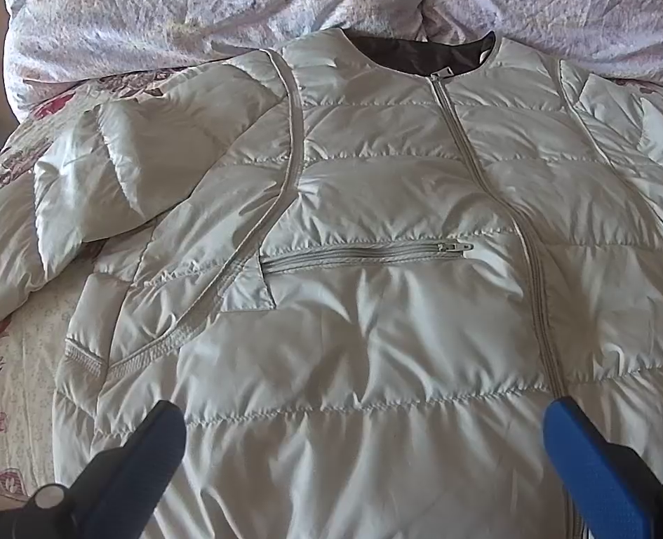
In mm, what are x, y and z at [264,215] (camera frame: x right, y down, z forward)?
(-44, -36, 279)

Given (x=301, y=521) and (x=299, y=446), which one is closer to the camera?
(x=301, y=521)

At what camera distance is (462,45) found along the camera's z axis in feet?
1.534

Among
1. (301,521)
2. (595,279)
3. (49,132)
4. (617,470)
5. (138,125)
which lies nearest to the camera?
(617,470)

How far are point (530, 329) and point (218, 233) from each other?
0.201 metres

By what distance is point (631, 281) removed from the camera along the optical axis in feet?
0.794

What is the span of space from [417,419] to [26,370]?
0.284 meters

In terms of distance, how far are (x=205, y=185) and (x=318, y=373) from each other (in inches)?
7.23

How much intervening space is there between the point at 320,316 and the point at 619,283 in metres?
0.200

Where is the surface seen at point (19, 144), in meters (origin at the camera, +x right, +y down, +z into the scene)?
(-0.418, -0.168, 0.444)

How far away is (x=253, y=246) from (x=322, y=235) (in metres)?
0.044

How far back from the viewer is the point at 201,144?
0.349 m

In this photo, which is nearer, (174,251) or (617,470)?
(617,470)

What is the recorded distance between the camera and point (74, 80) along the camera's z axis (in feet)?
1.575

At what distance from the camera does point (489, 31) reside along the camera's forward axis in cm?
47.6

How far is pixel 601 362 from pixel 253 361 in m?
0.198

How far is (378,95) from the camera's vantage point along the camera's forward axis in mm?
398

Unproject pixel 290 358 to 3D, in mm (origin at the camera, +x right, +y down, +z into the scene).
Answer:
(-21, 44, 211)

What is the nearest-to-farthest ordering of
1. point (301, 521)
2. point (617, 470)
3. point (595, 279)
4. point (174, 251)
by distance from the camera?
point (617, 470)
point (301, 521)
point (595, 279)
point (174, 251)

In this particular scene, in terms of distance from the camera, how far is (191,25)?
0.448 m

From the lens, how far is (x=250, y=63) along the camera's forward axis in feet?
1.400

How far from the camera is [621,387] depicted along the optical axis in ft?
0.667
